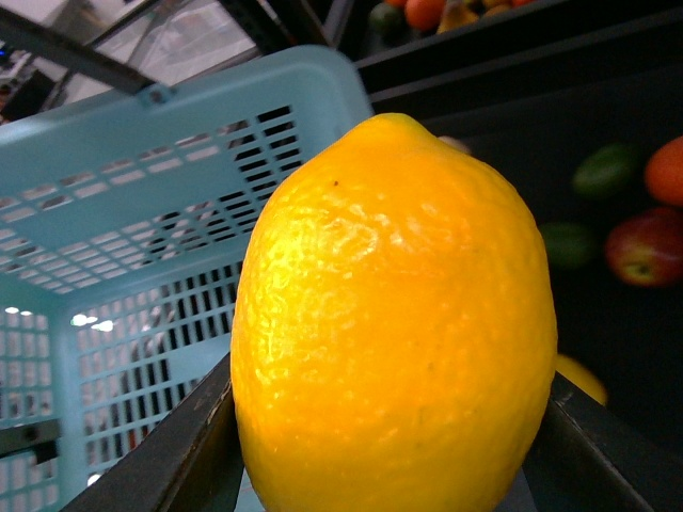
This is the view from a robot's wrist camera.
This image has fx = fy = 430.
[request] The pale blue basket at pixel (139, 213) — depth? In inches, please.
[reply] Maybe 13.0 inches.
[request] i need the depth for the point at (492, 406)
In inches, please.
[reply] I'd say 2.5 inches.
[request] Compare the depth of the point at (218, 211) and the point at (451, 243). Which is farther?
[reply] It's the point at (218, 211).
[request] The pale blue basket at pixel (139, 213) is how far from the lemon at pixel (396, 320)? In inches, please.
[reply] About 12.5 inches.
